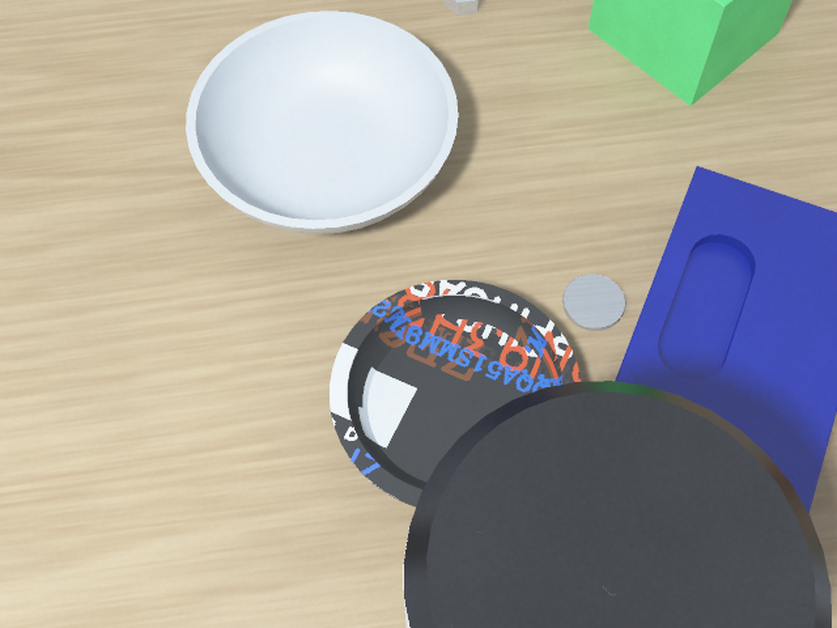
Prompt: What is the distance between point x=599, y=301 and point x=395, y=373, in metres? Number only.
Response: 0.067

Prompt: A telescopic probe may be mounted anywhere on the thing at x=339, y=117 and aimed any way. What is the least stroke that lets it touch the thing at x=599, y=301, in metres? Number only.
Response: 0.053

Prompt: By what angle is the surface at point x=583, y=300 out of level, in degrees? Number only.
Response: 0

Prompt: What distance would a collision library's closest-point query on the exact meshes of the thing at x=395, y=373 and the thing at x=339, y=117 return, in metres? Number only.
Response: 0.023

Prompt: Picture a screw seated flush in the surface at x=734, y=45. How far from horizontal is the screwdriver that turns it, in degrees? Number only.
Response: 0

